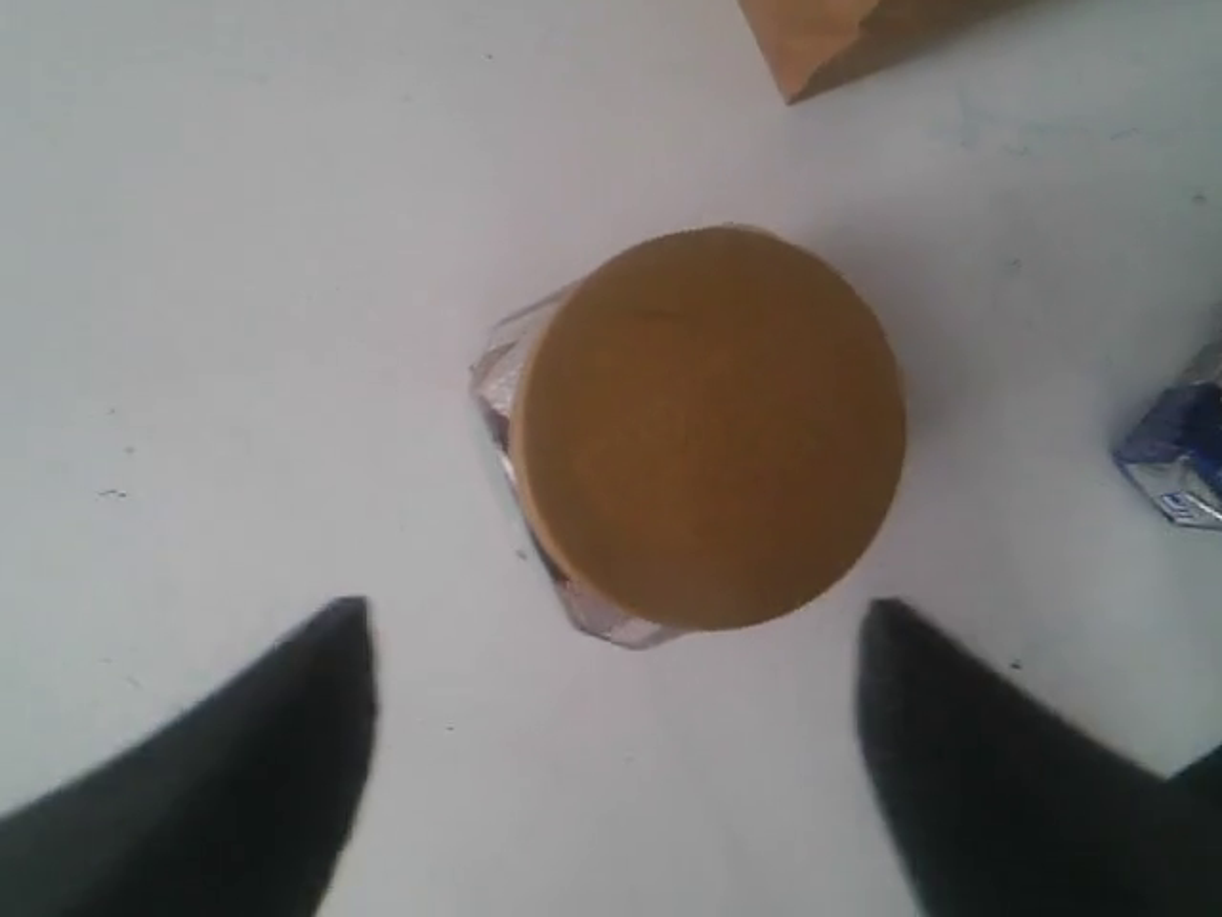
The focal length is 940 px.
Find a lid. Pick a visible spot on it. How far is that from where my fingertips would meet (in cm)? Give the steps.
Where the fingertips would meet: pixel (622, 666), depth ~ 12.0 cm
Lid: pixel (707, 430), depth ~ 22.1 cm
Forward = object depth - fingertip depth = 22.1 - 12.0 = 10.1 cm
Right of the fingertips ~ 2.2 cm
Down from the fingertips ~ -2.8 cm
Total distance = sqrt(forward**2 + right**2 + down**2) = sqrt(10.1**2 + 2.2**2 + (-2.8)**2) = 10.7 cm
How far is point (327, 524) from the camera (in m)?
0.358
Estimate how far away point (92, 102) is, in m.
0.356
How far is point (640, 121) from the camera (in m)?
0.388
